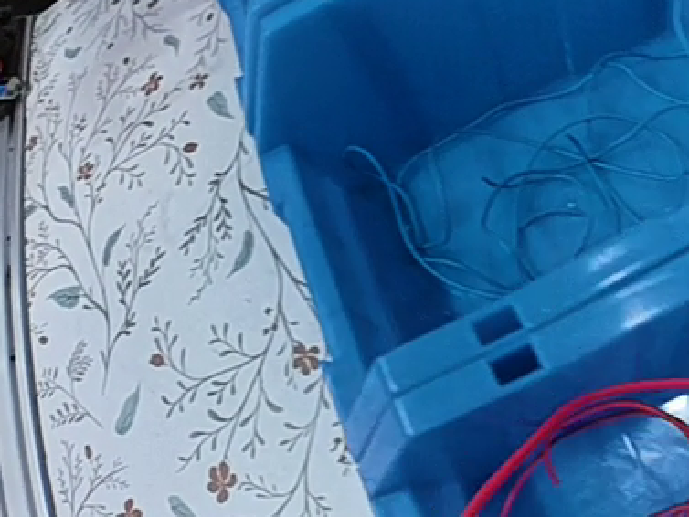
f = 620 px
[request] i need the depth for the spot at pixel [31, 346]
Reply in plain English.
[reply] Approximately 37.4 cm.
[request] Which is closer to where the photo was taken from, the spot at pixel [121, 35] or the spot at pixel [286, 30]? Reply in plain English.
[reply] That would be the spot at pixel [286, 30].
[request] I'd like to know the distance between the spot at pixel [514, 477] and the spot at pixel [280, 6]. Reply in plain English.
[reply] 20.2 cm or so.
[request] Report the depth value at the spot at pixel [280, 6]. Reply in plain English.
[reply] The spot at pixel [280, 6] sits about 22.1 cm away.
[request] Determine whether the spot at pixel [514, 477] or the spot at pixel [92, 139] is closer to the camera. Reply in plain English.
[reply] That would be the spot at pixel [514, 477].
